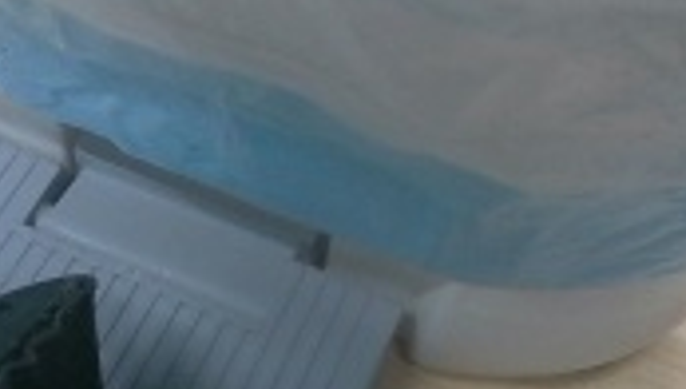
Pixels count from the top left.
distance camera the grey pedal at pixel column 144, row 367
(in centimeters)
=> 9.4 cm
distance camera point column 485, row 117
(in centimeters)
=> 6.8 cm
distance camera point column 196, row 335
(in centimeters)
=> 9.6 cm
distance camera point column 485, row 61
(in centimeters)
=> 6.1 cm
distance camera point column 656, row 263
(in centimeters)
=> 9.6 cm
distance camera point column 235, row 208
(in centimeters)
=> 10.2 cm
